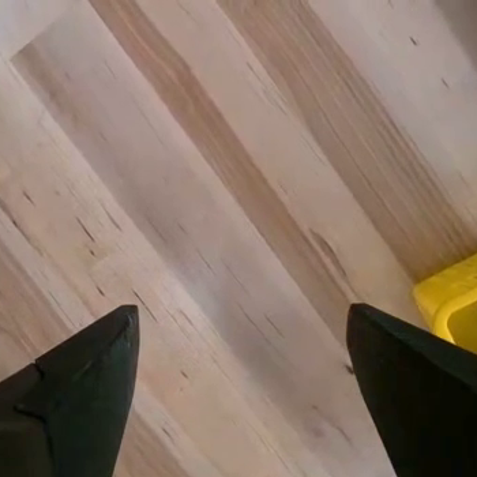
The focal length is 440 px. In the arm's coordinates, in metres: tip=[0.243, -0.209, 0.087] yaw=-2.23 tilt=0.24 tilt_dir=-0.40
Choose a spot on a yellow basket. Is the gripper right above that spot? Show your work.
Yellow basket: pixel (468, 297)
Where the gripper would land: (244, 259)
Gap right in the picture ≈ 0.076 m
Gap up in the picture ≈ -0.004 m
Picture right, in the arm's axes = (cos(yaw), sin(yaw)) = (cos(-2.23), sin(-2.23)) = (-0.612, -0.790)
Picture up, in the arm's axes = (-sin(yaw), cos(yaw)) = (0.790, -0.612)
Move = gap right × picture right + gap up × picture up = 0.076 × (-0.612, -0.790) + (-0.004) × (0.790, -0.612) = (-0.050, -0.058) m
Target = tip + move = (0.243, -0.209) + (-0.050, -0.058) = (0.193, -0.267) m
Length of the move = √((-0.050)² + (-0.058)²) = 0.077 m
Lined up (within 0.02 m)? 0.077 ≥ 0.02, so no
